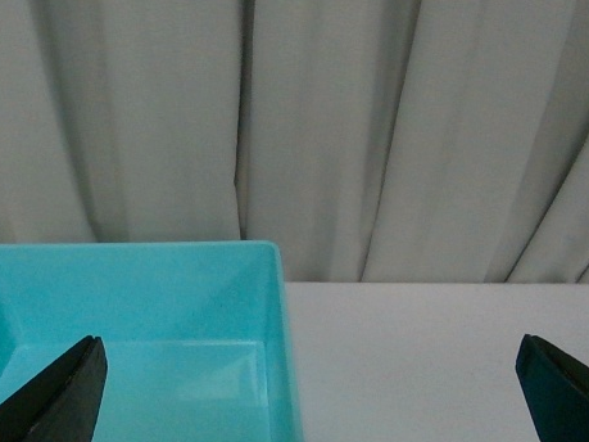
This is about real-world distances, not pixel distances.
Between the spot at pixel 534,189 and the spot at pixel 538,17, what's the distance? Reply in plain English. The Euclidean distance from the spot at pixel 534,189 to the spot at pixel 538,17 measures 16.6 cm.
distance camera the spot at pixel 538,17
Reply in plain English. Seen from the camera, the spot at pixel 538,17 lies at a depth of 39.5 cm.
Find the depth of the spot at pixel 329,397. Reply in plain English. From the lens, the spot at pixel 329,397 is about 41.1 cm away.
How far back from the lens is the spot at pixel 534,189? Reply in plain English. In camera coordinates, the spot at pixel 534,189 has a depth of 49.8 cm.
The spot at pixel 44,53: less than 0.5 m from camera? yep
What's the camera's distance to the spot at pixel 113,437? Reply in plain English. The depth of the spot at pixel 113,437 is 36.2 cm.
